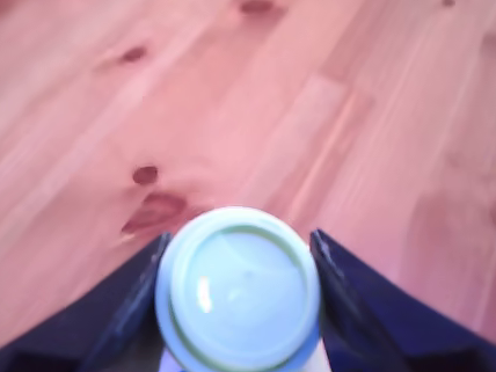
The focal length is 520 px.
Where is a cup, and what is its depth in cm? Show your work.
Position in the image: (239, 284)
Endpoints: (157, 319), (319, 302)
Size in pixels = √((319 − 157)² + (319 − 302)²) = 163 px
Real size ≈ 3.2 cm
Distance from the camera = focal length × real size / size in pixels = 520 × 3.2 / 163 = 10.2 cm
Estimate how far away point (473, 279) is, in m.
0.28
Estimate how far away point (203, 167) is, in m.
0.32
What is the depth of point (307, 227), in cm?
29.9
